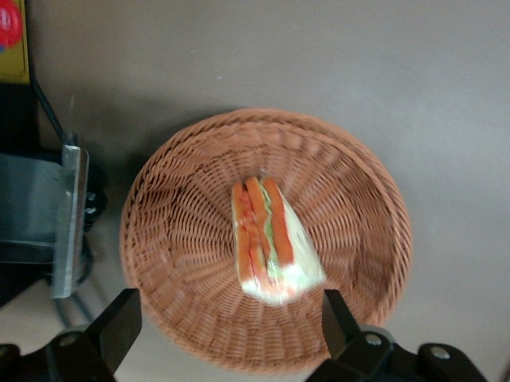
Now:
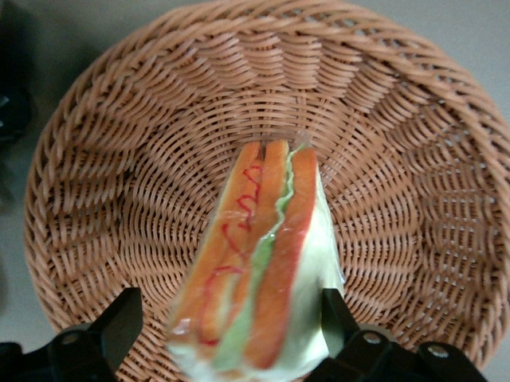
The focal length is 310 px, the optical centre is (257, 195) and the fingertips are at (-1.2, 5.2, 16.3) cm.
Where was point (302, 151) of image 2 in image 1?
[267, 179]
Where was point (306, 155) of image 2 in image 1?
[270, 181]
